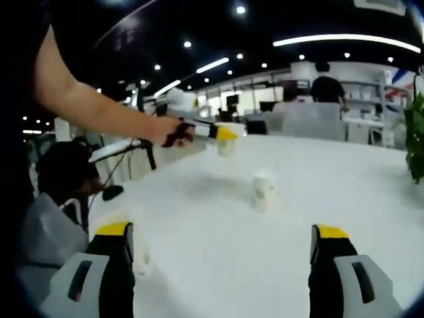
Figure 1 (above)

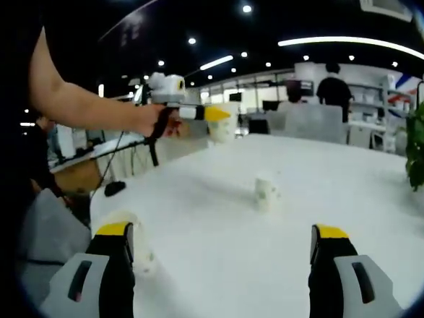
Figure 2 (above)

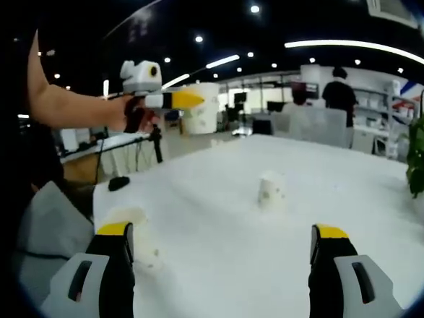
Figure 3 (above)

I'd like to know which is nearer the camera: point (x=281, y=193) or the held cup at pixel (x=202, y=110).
the held cup at pixel (x=202, y=110)
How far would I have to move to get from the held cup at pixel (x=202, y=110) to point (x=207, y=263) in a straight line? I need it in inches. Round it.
about 10 inches
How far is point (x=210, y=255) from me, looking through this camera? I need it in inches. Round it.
about 9 inches
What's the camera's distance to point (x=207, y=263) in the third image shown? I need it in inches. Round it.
about 9 inches
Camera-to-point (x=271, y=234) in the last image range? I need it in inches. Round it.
about 10 inches
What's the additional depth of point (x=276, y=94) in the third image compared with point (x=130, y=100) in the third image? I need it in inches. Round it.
about 193 inches
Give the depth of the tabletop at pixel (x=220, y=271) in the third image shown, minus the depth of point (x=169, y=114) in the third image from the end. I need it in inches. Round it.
-6 inches
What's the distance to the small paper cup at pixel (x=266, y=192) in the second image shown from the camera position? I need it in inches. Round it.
about 12 inches
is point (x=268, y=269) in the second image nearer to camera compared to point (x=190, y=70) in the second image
yes
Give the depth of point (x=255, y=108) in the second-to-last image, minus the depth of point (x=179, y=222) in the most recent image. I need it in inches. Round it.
207 inches
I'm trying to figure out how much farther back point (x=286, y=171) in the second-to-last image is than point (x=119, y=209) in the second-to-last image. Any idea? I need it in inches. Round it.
about 5 inches
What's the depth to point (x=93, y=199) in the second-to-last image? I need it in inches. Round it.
about 18 inches
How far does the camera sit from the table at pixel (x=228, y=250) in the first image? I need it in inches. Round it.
about 9 inches
